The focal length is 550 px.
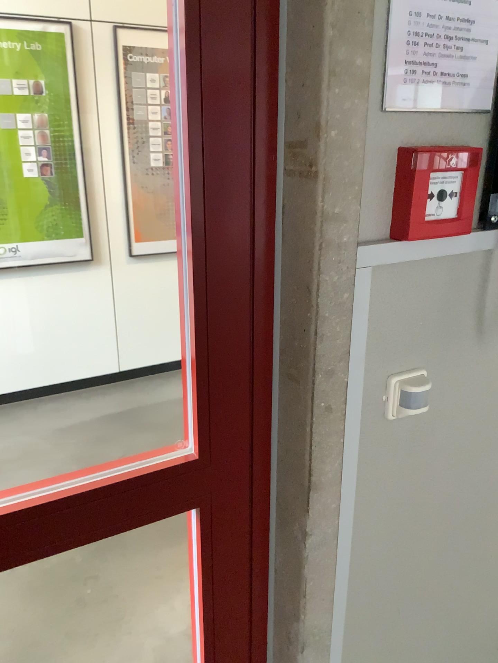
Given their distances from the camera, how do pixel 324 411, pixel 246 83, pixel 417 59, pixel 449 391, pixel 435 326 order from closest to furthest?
pixel 246 83 < pixel 417 59 < pixel 324 411 < pixel 435 326 < pixel 449 391

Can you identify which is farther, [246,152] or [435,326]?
[435,326]

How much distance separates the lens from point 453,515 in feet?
3.91

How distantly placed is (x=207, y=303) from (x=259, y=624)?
0.64 m

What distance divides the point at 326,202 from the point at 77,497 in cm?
56

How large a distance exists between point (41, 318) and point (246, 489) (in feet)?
8.57

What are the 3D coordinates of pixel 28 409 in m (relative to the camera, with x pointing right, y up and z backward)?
(-1.29, -0.50, -3.25)

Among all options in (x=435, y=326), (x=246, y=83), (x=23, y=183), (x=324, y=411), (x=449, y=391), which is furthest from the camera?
(x=23, y=183)

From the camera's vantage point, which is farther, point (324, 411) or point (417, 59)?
point (324, 411)

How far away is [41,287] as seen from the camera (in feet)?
10.5

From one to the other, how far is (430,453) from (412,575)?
30 cm

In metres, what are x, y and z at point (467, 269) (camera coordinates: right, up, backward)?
(0.38, 0.10, -0.97)

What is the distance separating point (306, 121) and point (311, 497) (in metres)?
0.59

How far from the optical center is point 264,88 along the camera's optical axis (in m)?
0.75

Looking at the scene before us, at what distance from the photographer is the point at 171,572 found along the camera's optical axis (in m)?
2.18

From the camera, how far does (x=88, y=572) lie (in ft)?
6.93

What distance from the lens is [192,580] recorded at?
0.97 metres

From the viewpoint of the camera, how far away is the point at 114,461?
0.88 meters

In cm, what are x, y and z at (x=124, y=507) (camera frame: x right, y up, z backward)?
(-19, -28, -85)

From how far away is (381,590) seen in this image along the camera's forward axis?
3.76 feet

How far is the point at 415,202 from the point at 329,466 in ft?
1.48

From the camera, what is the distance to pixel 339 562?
1.04 metres

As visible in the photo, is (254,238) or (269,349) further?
(269,349)
